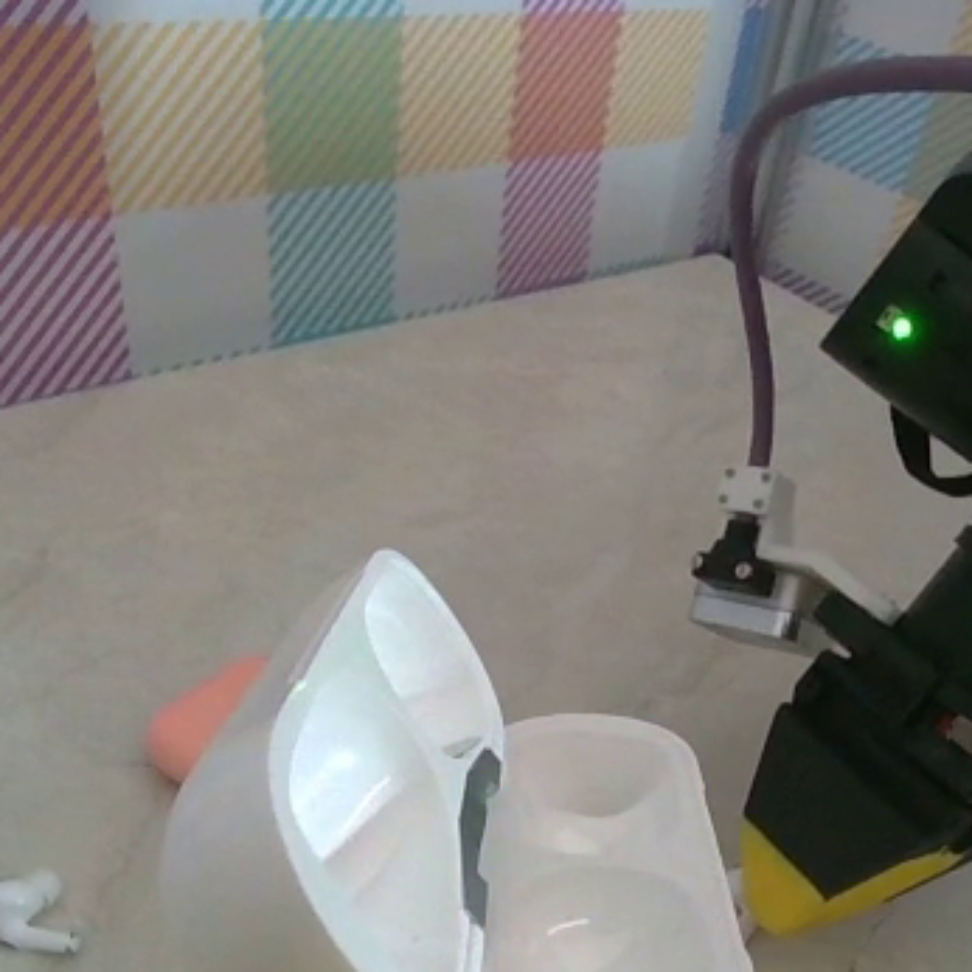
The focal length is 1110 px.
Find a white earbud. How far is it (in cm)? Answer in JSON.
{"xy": [15, 903], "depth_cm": 32.7}
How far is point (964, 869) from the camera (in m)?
0.412
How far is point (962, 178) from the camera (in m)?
0.285
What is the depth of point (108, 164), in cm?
54.0
